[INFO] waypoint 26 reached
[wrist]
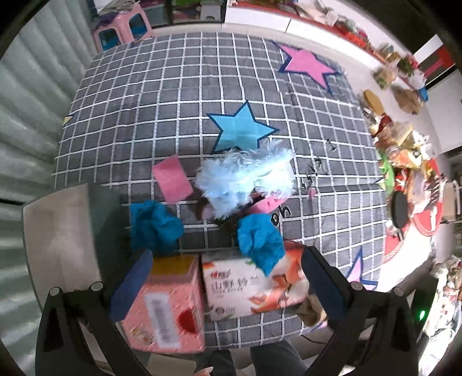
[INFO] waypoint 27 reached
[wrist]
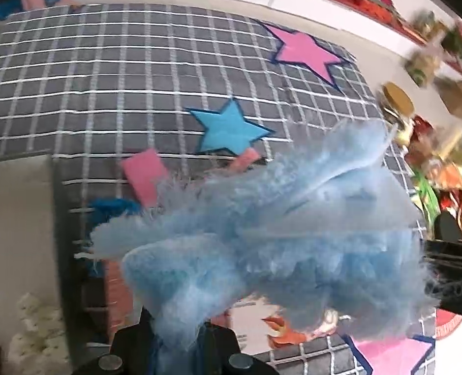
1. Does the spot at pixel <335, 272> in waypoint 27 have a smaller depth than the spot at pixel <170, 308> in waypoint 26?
yes
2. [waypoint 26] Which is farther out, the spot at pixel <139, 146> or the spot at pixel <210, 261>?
the spot at pixel <139, 146>
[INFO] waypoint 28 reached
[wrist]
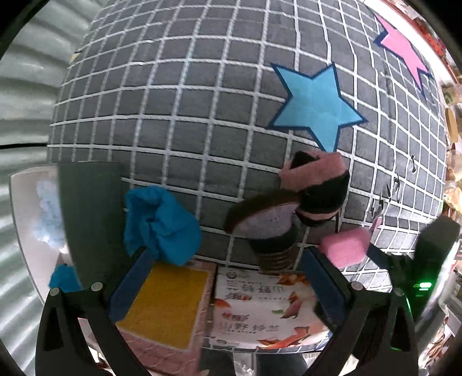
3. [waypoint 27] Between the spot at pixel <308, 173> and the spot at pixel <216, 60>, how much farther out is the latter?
42.7 cm
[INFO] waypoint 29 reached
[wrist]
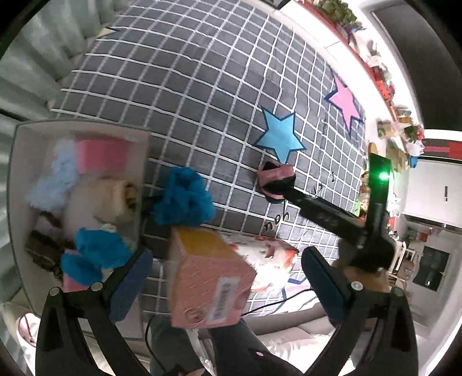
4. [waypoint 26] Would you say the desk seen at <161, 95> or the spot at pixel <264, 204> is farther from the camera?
the desk seen at <161, 95>
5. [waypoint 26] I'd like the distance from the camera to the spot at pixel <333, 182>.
31.5 cm
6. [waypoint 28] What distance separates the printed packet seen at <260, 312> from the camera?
14.3 cm
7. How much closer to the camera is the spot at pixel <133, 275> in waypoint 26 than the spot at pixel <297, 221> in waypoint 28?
11.0 cm
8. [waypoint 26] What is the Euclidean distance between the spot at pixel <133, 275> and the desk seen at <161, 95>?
34.3 cm
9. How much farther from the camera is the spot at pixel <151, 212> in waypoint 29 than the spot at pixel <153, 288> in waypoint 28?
11.5 cm
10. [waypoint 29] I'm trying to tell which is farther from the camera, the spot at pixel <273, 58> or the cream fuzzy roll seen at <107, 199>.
the spot at pixel <273, 58>
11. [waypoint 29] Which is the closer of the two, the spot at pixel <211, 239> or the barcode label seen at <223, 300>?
the barcode label seen at <223, 300>
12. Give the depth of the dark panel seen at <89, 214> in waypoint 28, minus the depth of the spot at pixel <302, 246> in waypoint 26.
-9.8 cm
